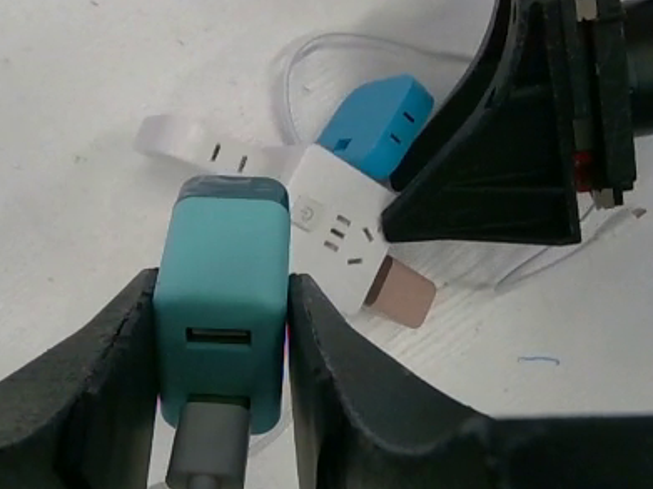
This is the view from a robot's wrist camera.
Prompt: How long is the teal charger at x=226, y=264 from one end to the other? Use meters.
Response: 0.049

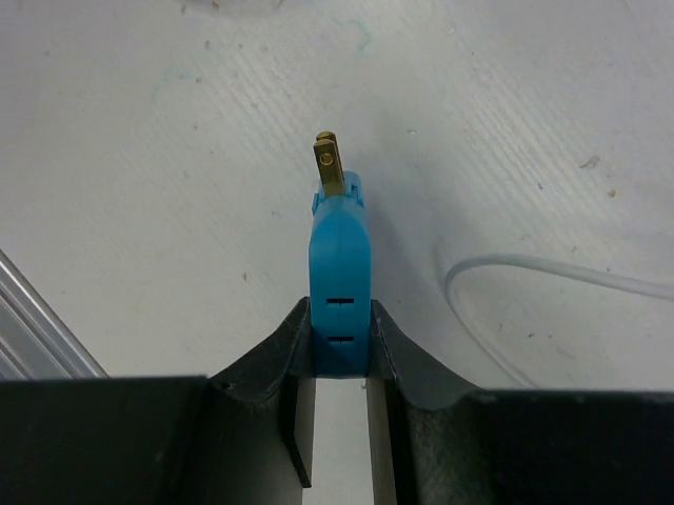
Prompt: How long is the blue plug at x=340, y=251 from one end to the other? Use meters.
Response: 0.064

